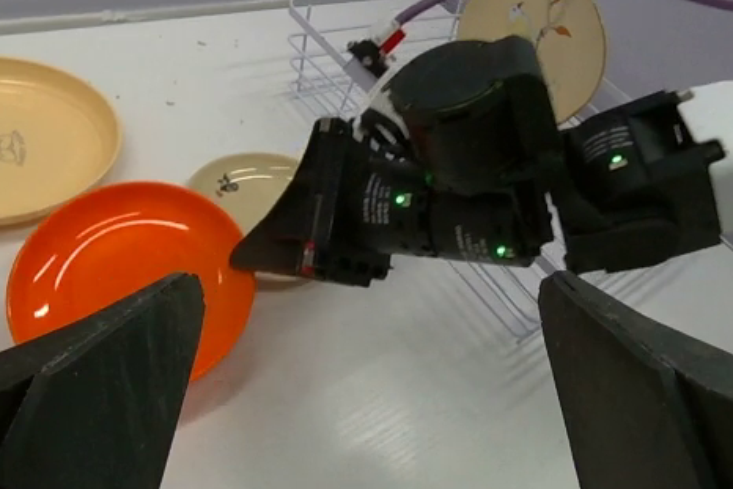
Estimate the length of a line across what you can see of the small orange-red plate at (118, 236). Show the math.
Real size ≈ 14.7 cm
Edge pixels: (22, 248), (252, 295)
Size in pixels = √((252 - 22)² + (295 - 248)²) = 235 px
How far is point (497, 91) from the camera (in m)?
0.261
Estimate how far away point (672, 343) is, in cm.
9.4
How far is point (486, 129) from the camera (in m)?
0.268
